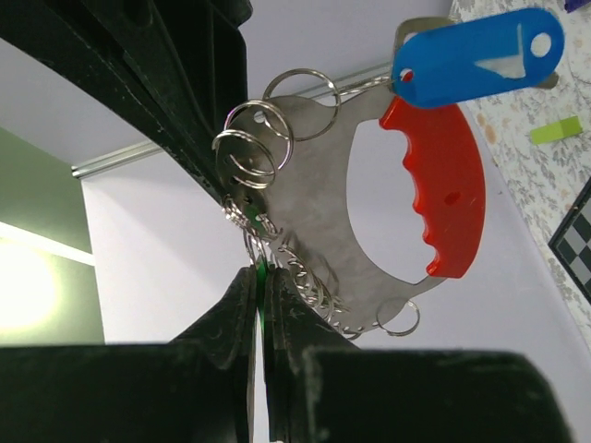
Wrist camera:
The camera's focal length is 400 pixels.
**For this image, is the camera closer to the green-headed key seen at (x=259, y=275) or not, when compared with the blue tag seen at (x=476, y=55)?**
no

**Out of the red grip seen at (x=438, y=184) and pixel (x=316, y=382), which one is the farther away?**
the red grip seen at (x=438, y=184)

**Where along the depth axis is pixel (x=502, y=184), counting from the camera in millimeters? Roughly is fine.**
about 852 mm

